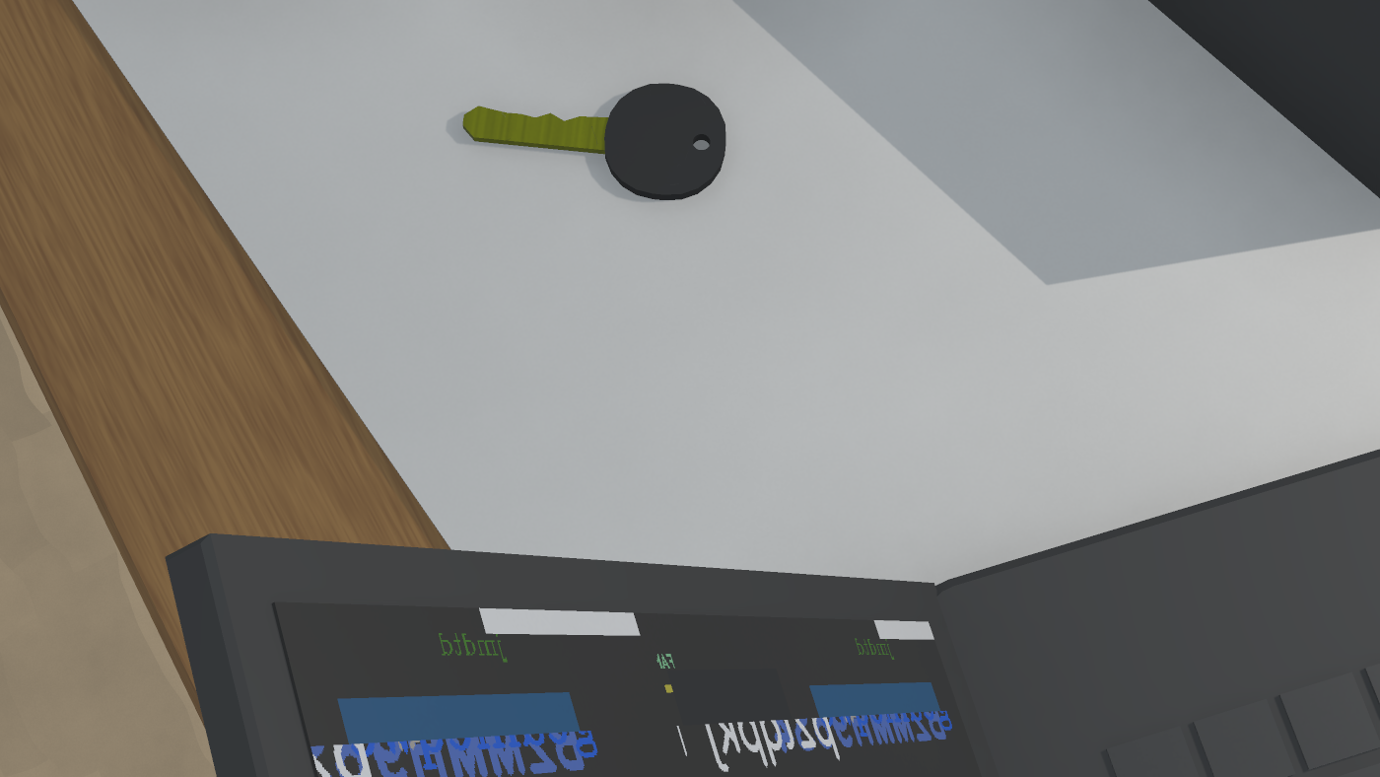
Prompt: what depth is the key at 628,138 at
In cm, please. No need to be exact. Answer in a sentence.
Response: Its depth is about 48 centimeters.

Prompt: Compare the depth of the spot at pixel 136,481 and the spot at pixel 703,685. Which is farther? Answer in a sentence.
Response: The spot at pixel 136,481 is farther.

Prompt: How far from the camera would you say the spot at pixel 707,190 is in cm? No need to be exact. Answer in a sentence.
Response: It's about 48 centimeters away.

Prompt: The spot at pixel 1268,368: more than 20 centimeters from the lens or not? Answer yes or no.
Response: yes

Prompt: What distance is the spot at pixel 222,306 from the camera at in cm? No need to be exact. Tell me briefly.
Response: Estimated at 47 centimeters.

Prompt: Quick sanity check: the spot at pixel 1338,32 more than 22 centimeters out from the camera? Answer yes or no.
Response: yes

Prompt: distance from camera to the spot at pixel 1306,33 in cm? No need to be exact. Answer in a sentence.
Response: Its depth is about 46 centimeters.

